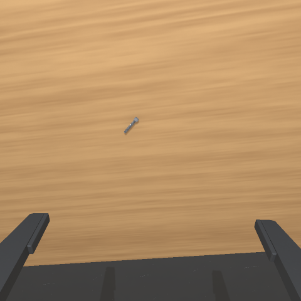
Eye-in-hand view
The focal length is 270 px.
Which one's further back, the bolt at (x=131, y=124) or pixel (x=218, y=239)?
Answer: pixel (x=218, y=239)
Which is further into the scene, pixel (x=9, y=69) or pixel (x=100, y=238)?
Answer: pixel (x=100, y=238)
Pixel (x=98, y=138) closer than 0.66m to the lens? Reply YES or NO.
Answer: YES
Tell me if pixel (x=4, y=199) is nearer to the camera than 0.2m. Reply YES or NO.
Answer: NO
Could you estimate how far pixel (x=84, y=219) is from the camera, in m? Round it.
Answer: 0.35m
